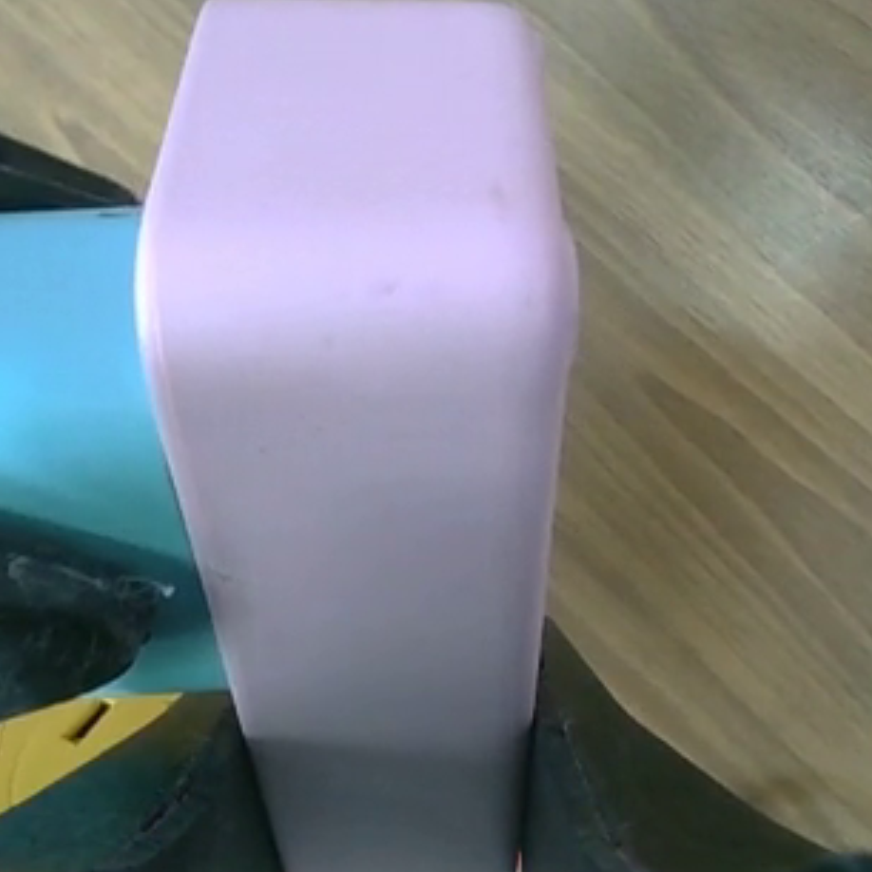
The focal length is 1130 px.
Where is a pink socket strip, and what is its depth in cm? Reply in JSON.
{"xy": [357, 257], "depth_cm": 7.1}
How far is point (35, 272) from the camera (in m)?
0.080
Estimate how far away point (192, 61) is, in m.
0.085
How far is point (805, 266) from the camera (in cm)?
21.0
